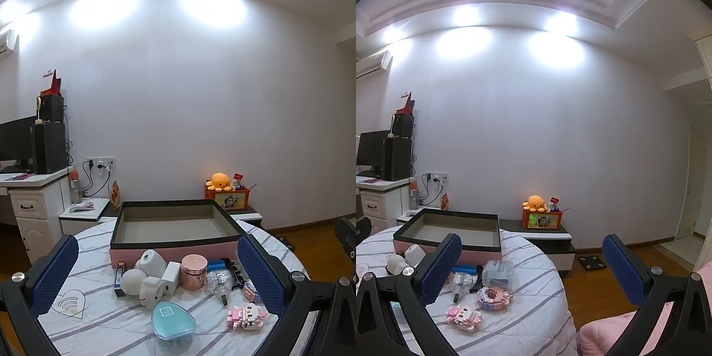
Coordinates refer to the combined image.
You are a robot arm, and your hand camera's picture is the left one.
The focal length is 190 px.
A straight line from the white ball at (133, 282) to pixel (18, 69) would be 2159 millimetres long.
Between the white ball at (133, 282) and the black strap at (234, 273), the nearer to the camera turns out to be the white ball.
The camera is separated from the white charger at (171, 277) by 280 millimetres.
The estimated depth of the teal case at (173, 321) from the camera is 196 millimetres.
Between pixel (195, 34) and the white cup at (150, 260), the lens is nearest to the white cup at (150, 260).
The range from the camera to pixel (18, 69) is 1177 millimetres.
The distance from the camera to the copper jar at (193, 271) is 286 millimetres.
